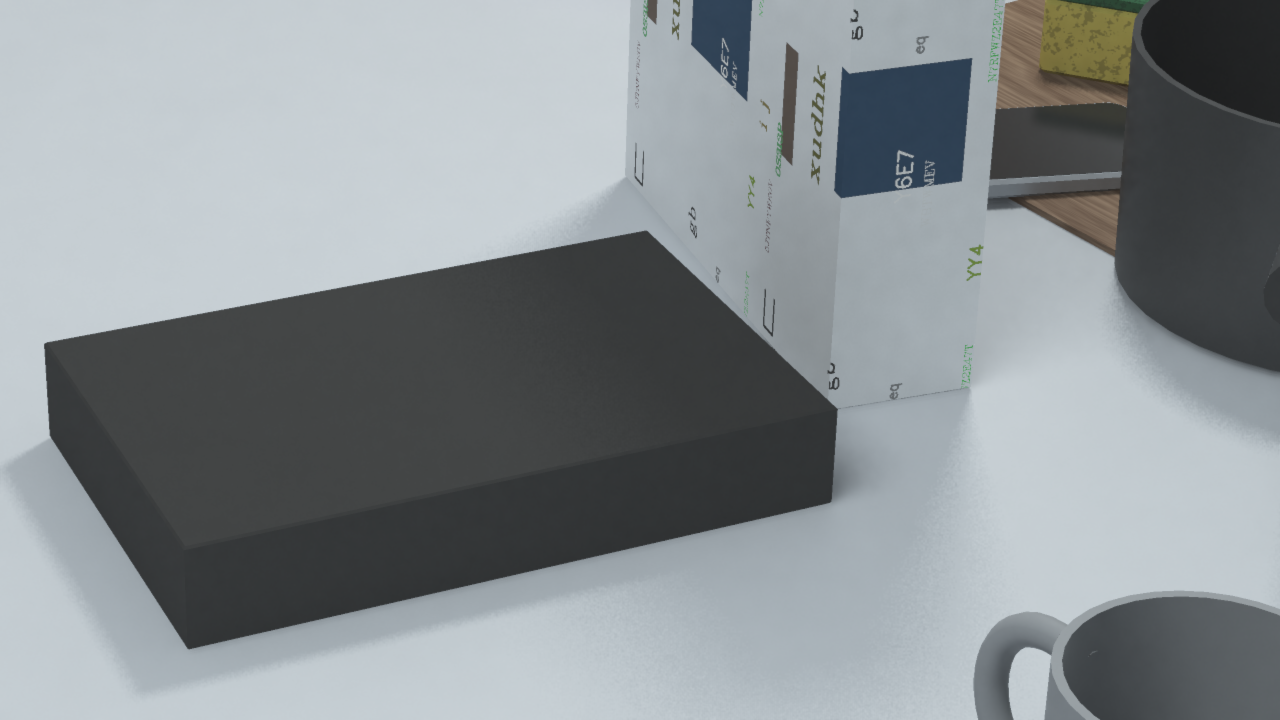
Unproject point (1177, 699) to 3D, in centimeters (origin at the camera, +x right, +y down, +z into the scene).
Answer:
(15.0, 9.5, 92.8)

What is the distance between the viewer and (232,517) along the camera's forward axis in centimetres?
102.4

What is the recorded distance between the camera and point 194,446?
3.484 feet

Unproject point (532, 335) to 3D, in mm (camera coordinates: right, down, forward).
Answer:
(-37, -8, 1135)

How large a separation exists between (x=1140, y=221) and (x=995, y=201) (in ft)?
0.349

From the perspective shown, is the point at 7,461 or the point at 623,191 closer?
the point at 7,461

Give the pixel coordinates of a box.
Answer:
[430, 433]

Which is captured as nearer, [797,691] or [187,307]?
[797,691]

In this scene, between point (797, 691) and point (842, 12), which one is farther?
point (842, 12)

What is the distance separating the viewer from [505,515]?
41.60 inches

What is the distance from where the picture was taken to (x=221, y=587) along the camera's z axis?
3.348 feet

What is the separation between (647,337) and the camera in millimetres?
1136

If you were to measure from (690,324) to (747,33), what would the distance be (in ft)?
0.378

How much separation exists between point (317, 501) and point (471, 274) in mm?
163

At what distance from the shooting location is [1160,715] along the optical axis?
3.052 ft

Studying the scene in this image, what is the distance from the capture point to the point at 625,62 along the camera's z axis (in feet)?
4.718

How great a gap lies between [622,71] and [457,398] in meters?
0.365

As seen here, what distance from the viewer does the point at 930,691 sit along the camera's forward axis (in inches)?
40.10
